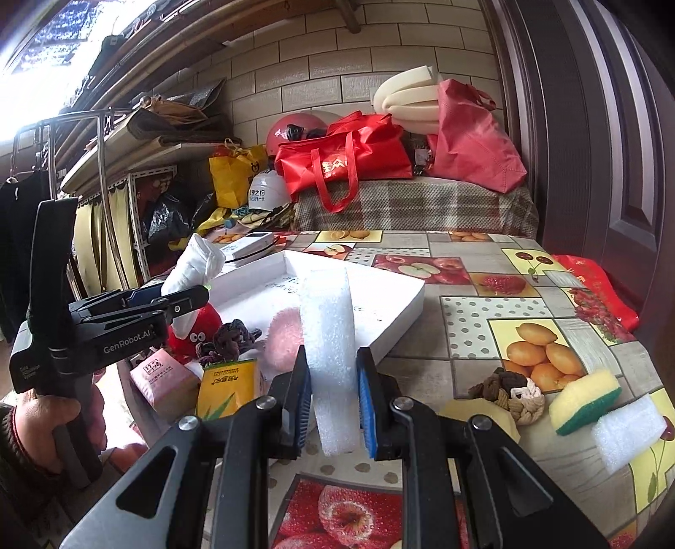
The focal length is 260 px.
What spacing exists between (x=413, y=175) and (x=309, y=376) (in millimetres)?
799

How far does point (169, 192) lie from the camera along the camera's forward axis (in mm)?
959

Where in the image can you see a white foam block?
(628,430)

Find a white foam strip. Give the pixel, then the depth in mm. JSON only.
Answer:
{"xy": [329, 338], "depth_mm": 101}

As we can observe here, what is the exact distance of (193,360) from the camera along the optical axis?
0.800 ft

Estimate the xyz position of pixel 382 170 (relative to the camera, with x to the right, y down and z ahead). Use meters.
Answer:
(0.139, -0.331, 0.686)

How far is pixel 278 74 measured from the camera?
0.882 metres

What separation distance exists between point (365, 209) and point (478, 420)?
0.725 meters

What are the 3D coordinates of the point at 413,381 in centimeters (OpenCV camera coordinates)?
(6.9, 8.4, 21.0)

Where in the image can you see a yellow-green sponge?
[586,400]

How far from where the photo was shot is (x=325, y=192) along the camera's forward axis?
71.8 cm

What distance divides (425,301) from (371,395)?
26.7 centimetres

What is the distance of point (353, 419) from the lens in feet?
0.364

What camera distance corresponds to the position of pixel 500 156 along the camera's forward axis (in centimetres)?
51.7

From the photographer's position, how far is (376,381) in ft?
0.300

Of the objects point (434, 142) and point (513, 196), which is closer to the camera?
point (513, 196)

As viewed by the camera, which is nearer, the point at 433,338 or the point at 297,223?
the point at 433,338

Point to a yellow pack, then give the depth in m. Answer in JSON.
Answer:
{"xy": [228, 384], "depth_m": 0.176}

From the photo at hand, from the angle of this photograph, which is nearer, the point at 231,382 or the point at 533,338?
the point at 231,382

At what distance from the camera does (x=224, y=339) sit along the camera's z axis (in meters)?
0.219

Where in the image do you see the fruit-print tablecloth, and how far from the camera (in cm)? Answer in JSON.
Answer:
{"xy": [464, 330], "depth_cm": 26.4}

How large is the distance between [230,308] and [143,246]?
94.9cm

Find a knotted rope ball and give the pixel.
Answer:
(511, 392)
